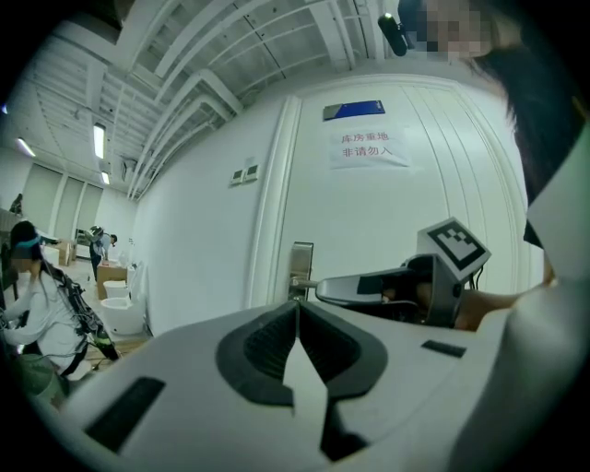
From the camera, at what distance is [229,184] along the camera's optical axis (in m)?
0.740

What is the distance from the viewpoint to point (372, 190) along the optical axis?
408 millimetres

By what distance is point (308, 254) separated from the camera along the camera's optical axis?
45.7 cm

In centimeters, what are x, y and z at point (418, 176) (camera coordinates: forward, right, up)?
(34.6, 40.3, 19.2)

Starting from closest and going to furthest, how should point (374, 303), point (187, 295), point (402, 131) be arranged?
point (374, 303)
point (402, 131)
point (187, 295)

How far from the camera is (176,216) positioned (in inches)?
41.29

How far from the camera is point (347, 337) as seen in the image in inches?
2.28

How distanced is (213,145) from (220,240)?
3.184 feet

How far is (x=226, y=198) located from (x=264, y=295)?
0.562 meters

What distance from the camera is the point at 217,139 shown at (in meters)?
1.010

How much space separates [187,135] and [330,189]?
182.9 cm

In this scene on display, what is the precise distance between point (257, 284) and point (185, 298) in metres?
0.700

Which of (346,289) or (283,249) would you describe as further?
(283,249)

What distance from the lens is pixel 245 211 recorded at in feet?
2.070

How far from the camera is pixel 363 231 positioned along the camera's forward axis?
0.402m

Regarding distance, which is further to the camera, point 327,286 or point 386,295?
point 327,286

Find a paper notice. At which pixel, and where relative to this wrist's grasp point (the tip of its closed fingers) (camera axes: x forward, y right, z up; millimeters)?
[366,148], offset (327, 255, 375)

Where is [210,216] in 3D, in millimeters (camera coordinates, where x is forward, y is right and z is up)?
(763, -518, 115)
